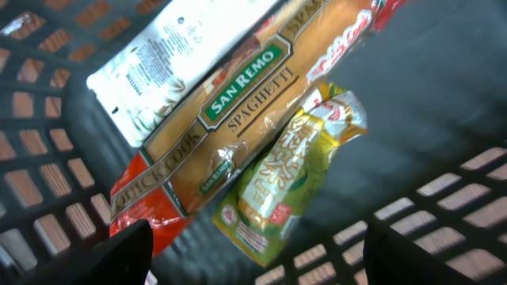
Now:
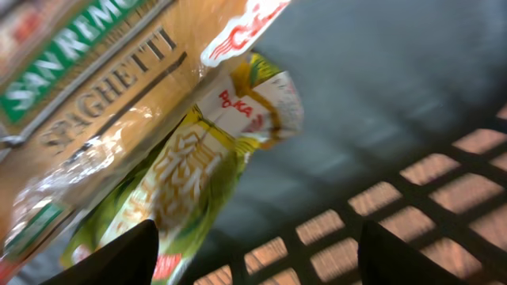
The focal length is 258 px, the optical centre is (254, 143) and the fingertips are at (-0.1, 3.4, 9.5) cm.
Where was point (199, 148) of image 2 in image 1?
[304, 127]
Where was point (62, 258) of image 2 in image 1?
[214, 216]
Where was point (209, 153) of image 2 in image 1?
[310, 129]
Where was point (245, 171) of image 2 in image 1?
[329, 170]
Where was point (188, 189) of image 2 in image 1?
[299, 151]
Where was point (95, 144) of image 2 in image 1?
[253, 124]
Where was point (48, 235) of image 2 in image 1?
[220, 183]
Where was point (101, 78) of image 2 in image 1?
[257, 92]
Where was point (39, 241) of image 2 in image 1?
[215, 186]
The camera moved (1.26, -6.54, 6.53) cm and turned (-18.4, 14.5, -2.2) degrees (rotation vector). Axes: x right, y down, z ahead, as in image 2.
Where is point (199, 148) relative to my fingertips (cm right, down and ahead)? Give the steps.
In image 1: (304, 127)
Lens distortion: small
Without the rotation = (304, 127) rotated by (18.4, -14.5, 2.2) degrees = (241, 41)
Disparity in y = 41 - 148 = -107 px
Pixels from centre = 41 - 143 = -102 px
Depth = (focal length * move down - pixels from centre * move ahead) / disparity = (258 * (-6.54) - (-102) * 6.53) / (-107) = (-1687.32 - (-666.06)) / (-107) = -1021.26 / (-107) = 9.5 cm
Right of the camera = (x - centre x) * depth / focal length = (199 - 254) * 9.5 / 258 = -2.0 cm
Down from the camera = (y - centre y) * depth / focal length = (148 - 143) * 9.5 / 258 = 0.2 cm
Offset = (right, down, depth) - fingertips = (-2.0, 0.2, 9.5) - (-0.1, 3.4, 9.5) = (-1.9, -3.2, 0.0) cm
If I closed now, would that point be between the fingertips? no
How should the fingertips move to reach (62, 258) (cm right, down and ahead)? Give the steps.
In image 1: (214, 216)
Lens distortion: small
Without the rotation = (214, 216) rotated by (18.4, -14.5, 2.2) degrees = (144, 130)
Disparity in y = 130 - 258 = -128 px
Pixels from centre = 130 - 143 = -13 px
Depth = (focal length * move down - pixels from centre * move ahead) / disparity = (258 * (-6.54) - (-13) * 6.53) / (-128) = (-1687.32 - (-84.89)) / (-128) = -1602.43 / (-128) = 12.5 cm
Right of the camera = (x - centre x) * depth / focal length = (62 - 254) * 12.5 / 258 = -9.3 cm
Down from the camera = (y - centre y) * depth / focal length = (258 - 143) * 12.5 / 258 = 5.6 cm
Offset = (right, down, depth) - fingertips = (-9.3, 5.6, 12.5) - (-0.1, 3.4, 9.5) = (-9.2, 2.2, 3.0) cm
If I closed now, would that point be between the fingertips? no
